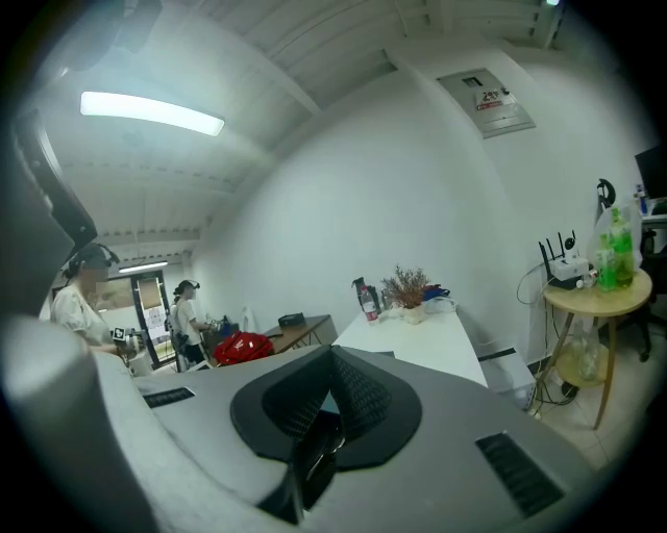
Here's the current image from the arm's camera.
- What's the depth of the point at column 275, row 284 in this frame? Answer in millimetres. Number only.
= 2027
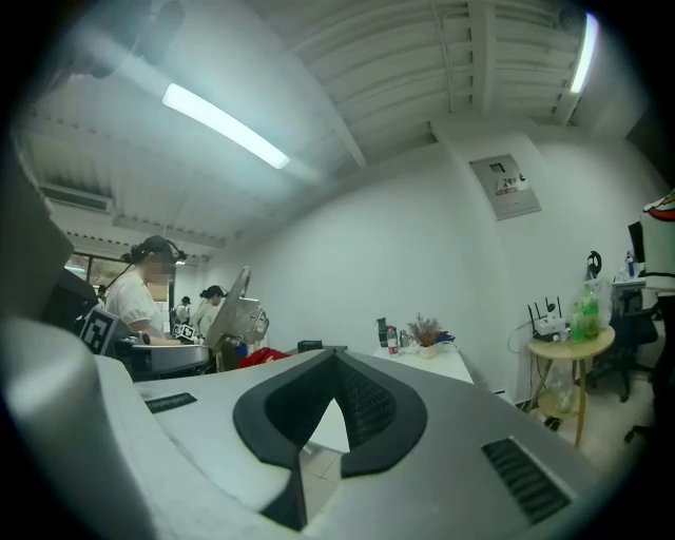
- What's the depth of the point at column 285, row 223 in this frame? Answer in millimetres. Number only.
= 2622
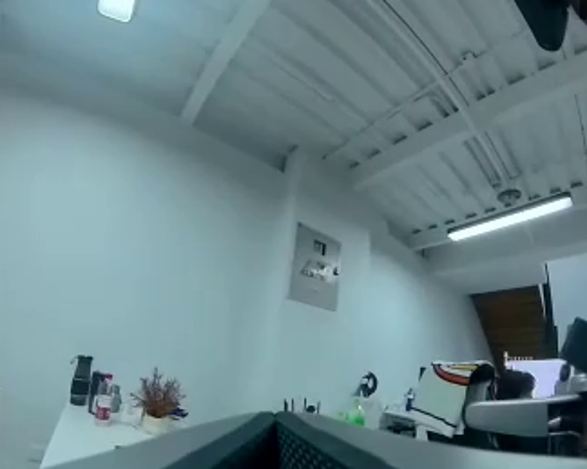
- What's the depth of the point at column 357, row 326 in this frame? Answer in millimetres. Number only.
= 2487
